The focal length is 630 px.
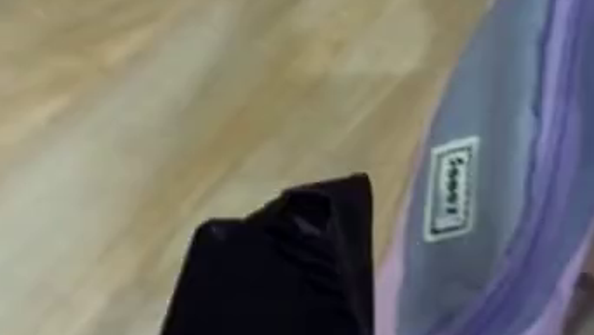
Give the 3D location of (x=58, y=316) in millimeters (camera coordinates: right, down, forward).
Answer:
(-94, 59, 266)

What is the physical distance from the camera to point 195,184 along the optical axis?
0.970 ft

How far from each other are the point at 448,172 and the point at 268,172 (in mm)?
103

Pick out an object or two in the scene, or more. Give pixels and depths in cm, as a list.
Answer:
- bag (541,158): 19.5 cm

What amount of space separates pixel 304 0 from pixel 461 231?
0.632ft

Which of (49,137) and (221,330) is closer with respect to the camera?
(221,330)

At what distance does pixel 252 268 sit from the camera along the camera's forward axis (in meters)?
0.130

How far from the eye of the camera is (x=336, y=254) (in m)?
0.135

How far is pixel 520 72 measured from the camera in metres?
0.199

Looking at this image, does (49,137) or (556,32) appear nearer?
(556,32)

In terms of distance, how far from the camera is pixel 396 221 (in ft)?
0.912

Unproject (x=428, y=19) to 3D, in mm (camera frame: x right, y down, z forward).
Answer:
(74, -83, 347)

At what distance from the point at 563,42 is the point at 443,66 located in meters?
0.135

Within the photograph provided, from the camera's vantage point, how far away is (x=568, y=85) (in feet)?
0.641

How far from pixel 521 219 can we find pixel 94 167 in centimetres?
19.5

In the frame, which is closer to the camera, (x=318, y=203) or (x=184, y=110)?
(x=318, y=203)

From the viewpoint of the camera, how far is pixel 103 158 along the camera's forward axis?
0.304m

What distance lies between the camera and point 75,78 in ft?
1.079
